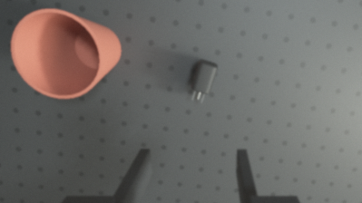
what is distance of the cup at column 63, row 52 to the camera The camera is 36.4 centimetres from the cup at column 63, row 52.
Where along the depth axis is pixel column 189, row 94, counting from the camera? Pixel column 189, row 94 sits about 39.1 centimetres away.
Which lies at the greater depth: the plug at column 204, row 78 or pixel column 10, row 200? Pixel column 10, row 200 is farther.
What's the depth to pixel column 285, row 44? It's about 35.7 centimetres away.
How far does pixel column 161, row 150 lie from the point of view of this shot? Roughly 42.0 centimetres from the viewpoint.
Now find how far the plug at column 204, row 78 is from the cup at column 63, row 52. About 17.8 centimetres.
